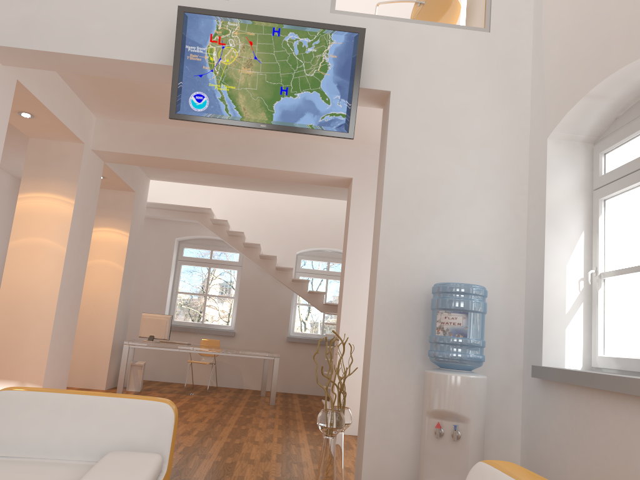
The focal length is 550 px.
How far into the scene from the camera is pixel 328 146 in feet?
22.3

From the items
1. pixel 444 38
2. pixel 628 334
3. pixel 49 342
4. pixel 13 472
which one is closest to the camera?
pixel 13 472

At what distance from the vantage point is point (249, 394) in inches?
364

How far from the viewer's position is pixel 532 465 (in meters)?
3.73

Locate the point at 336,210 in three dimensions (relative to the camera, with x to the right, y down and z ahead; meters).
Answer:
(0.32, -0.57, 10.73)

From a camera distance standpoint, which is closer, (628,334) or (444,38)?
(628,334)

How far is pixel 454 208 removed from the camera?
4.21 metres

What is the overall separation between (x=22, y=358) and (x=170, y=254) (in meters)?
4.54

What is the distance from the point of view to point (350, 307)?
21.3 ft

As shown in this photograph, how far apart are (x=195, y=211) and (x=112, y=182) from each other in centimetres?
184

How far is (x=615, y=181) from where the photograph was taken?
3671 millimetres

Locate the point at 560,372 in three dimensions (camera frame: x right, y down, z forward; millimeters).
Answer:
(1458, 806, 3364)

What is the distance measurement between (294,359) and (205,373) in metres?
1.63

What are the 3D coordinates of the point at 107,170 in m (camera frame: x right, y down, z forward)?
(-2.86, -0.94, 7.47)

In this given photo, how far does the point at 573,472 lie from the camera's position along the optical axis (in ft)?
10.6

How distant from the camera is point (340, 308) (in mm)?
6555

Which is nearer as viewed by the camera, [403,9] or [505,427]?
[505,427]

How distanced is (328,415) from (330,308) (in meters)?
5.86

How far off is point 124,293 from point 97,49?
5.03m

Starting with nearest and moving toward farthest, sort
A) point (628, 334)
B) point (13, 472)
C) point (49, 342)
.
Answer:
point (13, 472)
point (628, 334)
point (49, 342)

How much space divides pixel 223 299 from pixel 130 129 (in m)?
6.30

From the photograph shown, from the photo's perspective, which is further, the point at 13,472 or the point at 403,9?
the point at 403,9

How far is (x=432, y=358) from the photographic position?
3725 mm
